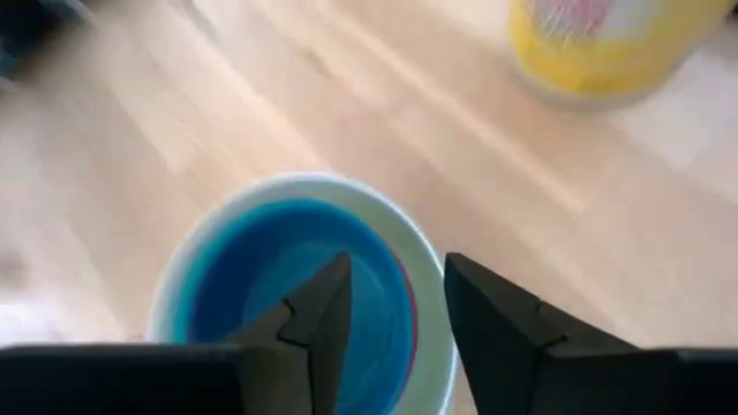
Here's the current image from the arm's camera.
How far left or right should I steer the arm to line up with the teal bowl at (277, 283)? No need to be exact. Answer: About 6 cm left, I think.
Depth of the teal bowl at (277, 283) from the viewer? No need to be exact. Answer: Maybe 20 cm.
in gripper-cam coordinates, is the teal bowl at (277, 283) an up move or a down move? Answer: Needs to go down.
